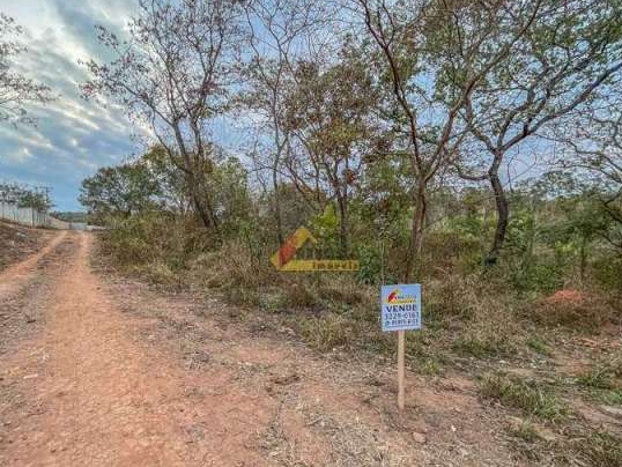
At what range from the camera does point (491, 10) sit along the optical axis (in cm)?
304

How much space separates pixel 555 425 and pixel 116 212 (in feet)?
116

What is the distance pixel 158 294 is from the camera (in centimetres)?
565

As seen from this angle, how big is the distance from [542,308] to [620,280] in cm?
288

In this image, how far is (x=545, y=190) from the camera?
6971 mm

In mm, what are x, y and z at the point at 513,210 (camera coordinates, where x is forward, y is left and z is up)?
(8461, -5503, 593)

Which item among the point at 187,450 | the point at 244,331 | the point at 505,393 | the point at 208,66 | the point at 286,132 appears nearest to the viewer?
the point at 187,450

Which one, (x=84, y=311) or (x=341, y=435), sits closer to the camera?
(x=341, y=435)

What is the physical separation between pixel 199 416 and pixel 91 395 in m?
0.92

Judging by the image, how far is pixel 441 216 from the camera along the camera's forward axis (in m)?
6.01

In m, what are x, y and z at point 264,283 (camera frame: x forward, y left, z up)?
(6.12, 0.92, -1.00)

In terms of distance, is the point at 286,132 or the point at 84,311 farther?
the point at 286,132

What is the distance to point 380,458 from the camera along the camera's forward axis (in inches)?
68.7

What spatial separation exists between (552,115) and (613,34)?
133 cm

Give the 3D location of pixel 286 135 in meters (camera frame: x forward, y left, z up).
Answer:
(7.52, 0.59, 2.29)

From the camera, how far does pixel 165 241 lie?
8.98 m

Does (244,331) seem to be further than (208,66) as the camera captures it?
No

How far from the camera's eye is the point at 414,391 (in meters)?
2.56

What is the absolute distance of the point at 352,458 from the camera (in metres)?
1.74

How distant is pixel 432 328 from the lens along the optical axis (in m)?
4.18

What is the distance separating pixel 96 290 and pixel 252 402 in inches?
191

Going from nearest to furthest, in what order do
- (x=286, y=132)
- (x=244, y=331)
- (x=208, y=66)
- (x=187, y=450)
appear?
1. (x=187, y=450)
2. (x=244, y=331)
3. (x=286, y=132)
4. (x=208, y=66)

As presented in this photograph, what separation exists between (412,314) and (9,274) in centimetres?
888
